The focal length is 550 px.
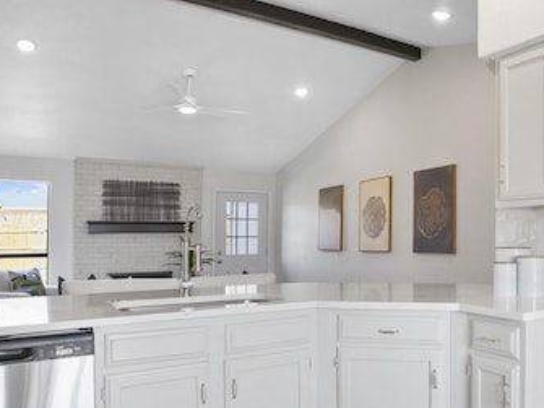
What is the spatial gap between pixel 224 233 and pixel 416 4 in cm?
554

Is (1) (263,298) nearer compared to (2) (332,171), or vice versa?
(1) (263,298)

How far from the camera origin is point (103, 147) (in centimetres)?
805

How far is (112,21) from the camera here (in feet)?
17.6

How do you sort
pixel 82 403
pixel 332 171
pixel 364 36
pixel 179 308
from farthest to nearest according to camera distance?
pixel 332 171 > pixel 364 36 > pixel 179 308 > pixel 82 403

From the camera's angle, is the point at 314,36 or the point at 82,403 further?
the point at 314,36

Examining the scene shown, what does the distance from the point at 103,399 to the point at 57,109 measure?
213 inches

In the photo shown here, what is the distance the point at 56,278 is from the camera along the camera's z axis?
27.2ft

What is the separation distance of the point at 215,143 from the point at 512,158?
590 cm

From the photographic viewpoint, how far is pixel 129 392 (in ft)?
7.37

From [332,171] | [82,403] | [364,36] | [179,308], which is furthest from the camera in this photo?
[332,171]

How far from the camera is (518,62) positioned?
8.56 ft

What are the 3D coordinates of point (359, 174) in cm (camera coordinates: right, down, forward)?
(112, -36, 688)

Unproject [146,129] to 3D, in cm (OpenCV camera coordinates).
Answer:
(-156, -94, 761)

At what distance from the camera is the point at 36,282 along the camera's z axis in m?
6.23

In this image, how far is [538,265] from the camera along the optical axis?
8.46ft

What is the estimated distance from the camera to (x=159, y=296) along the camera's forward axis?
9.43 ft

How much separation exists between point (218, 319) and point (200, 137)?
5.76 meters

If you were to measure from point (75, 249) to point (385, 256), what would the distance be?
15.0ft

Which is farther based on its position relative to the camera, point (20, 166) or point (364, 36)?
point (20, 166)

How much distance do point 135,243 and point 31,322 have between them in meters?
6.57

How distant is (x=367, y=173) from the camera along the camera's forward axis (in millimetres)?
6700

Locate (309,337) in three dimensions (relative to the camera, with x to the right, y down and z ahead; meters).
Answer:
(0.18, 0.65, 2.63)
